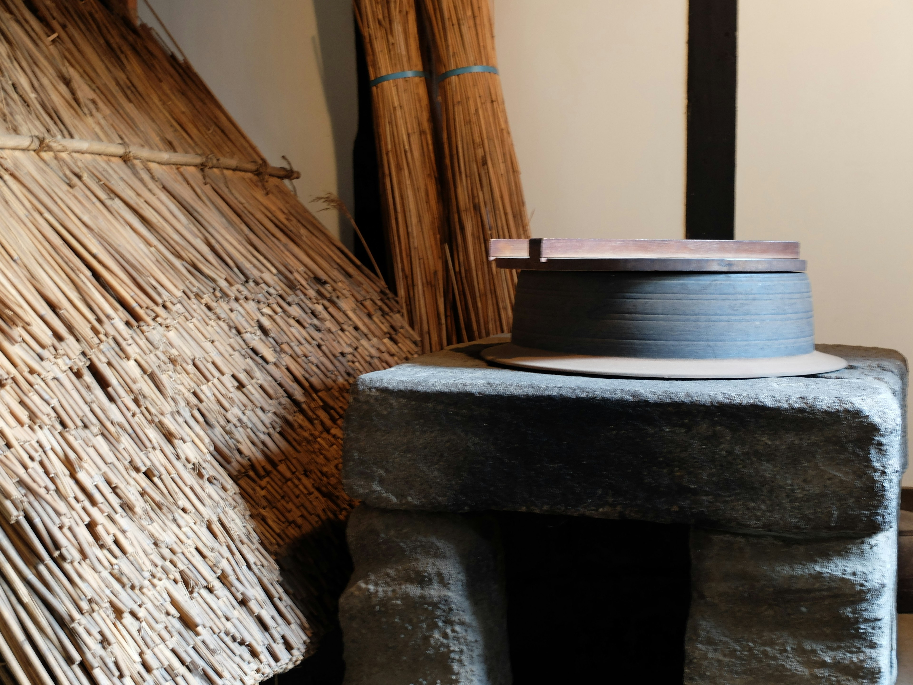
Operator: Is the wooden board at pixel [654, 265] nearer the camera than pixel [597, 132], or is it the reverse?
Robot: The wooden board at pixel [654, 265].
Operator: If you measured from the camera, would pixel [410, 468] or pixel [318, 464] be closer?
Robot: Pixel [410, 468].
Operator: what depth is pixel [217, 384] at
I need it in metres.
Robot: 1.57 meters.
